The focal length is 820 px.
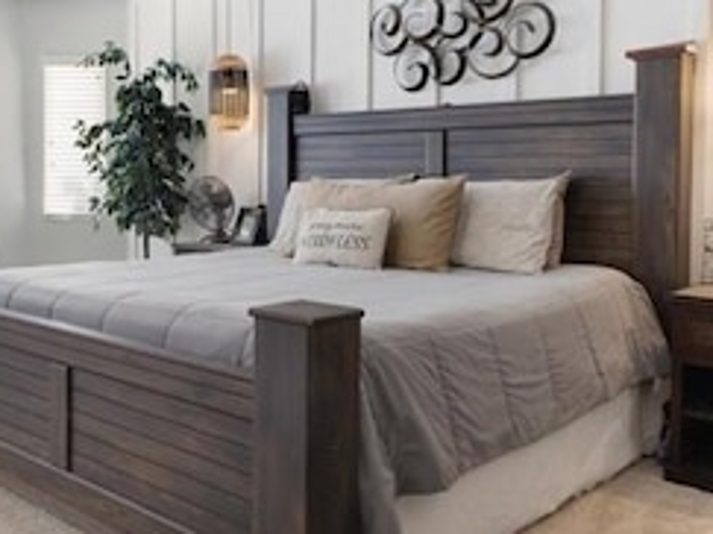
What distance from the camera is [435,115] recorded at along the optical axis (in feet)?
14.0

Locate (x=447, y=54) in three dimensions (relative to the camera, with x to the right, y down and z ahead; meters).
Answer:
(0.43, -1.10, 4.31)

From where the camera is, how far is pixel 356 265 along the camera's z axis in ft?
11.6

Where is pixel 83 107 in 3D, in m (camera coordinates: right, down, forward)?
(-2.09, -1.22, 5.91)

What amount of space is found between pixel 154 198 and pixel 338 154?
51.0 inches

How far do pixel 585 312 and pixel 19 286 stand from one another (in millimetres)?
2036

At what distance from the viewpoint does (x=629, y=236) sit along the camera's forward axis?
376 cm

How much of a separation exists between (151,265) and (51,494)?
1.08 m

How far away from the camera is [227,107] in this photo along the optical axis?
498cm

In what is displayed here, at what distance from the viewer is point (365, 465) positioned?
6.42 ft

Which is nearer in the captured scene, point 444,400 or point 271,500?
point 271,500

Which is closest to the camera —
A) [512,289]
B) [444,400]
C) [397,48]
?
[444,400]

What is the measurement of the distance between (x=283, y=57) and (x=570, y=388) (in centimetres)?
287

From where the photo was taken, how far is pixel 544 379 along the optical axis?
2.76 meters

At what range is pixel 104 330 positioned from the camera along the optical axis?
251 cm

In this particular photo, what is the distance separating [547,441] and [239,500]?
123cm

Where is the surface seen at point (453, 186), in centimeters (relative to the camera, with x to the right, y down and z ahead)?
(39, -36, 372)

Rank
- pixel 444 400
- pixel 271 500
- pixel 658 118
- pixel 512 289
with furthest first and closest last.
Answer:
pixel 658 118
pixel 512 289
pixel 444 400
pixel 271 500

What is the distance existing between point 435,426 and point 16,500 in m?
1.58

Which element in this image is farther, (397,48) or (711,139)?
(397,48)

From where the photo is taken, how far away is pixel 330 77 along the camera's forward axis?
4.75 meters

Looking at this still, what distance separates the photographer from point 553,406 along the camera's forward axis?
2.78m

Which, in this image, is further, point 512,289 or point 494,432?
point 512,289
